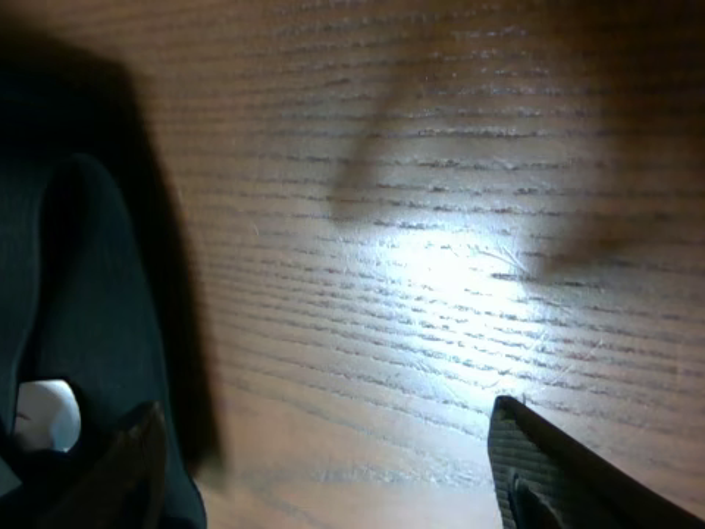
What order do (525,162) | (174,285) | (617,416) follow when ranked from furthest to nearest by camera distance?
(174,285), (617,416), (525,162)

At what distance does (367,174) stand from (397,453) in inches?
3.69

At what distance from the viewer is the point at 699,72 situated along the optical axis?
8.1 centimetres

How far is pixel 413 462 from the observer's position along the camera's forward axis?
154mm

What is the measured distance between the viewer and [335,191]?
0.383 ft

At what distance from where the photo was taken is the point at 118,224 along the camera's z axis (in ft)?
0.46

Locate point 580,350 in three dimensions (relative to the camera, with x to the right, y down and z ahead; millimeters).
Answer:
(53, 20, 114)

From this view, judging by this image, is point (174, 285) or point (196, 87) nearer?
point (196, 87)

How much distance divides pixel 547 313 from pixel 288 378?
0.275 feet

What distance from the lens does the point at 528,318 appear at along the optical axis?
0.376 feet

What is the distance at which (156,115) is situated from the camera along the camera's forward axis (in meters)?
0.12

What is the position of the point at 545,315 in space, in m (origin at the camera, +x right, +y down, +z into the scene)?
(0.045, 0.012, 0.113)

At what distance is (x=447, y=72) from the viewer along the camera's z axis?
3.74 inches

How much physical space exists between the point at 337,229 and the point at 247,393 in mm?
80

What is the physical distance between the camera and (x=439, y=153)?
0.10 m

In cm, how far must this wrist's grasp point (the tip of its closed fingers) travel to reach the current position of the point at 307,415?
7.1

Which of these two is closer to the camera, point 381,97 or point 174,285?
point 381,97

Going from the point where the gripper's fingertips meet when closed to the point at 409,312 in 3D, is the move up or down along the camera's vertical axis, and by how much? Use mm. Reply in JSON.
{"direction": "up", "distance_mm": 22}

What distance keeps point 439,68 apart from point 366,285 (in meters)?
0.06

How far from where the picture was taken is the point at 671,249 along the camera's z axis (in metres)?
0.10

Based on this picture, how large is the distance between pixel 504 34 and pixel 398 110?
0.03 m

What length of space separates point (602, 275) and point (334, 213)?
0.06 m

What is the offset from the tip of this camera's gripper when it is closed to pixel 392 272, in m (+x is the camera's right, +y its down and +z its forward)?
(0.016, -0.032, 0.028)

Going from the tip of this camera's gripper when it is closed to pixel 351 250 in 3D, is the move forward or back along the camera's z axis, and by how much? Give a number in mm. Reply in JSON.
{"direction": "forward", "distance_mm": 29}

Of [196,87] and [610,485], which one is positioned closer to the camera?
[610,485]

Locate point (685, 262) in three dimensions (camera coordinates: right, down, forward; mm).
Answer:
(65, 0, 96)

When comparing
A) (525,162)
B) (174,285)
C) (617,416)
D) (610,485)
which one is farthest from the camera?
(174,285)
